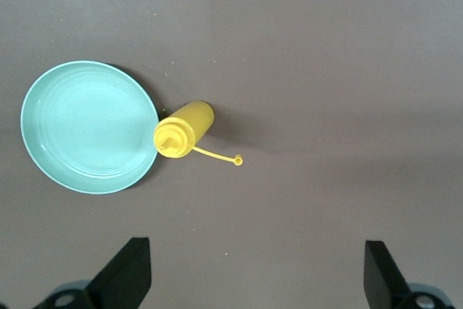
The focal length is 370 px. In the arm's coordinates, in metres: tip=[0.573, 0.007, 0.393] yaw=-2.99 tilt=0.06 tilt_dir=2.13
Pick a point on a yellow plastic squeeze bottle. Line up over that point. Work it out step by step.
Yellow plastic squeeze bottle: at (179, 134)
Spot straight below the gripper: (269, 110)
Error right in the image ~ -0.098 m
Error up in the image ~ -0.002 m
Image right, in the arm's axes = (cos(yaw), sin(yaw)) = (cos(-2.99), sin(-2.99)) = (-0.989, -0.151)
Image up, in the arm's axes = (-sin(yaw), cos(yaw)) = (0.151, -0.989)
Move = error right * image right + error up * image up = -0.098 * (-0.989, -0.151) + (-0.002) * (0.151, -0.989) = (0.097, 0.017) m
New position = tip + move = (0.573, 0.007) + (0.097, 0.017) = (0.670, 0.024) m
Length of the move = sqrt(0.097**2 + 0.017**2) = 0.098 m
Lined up already (within 0.02 m)? 0.098 >= 0.02, so no
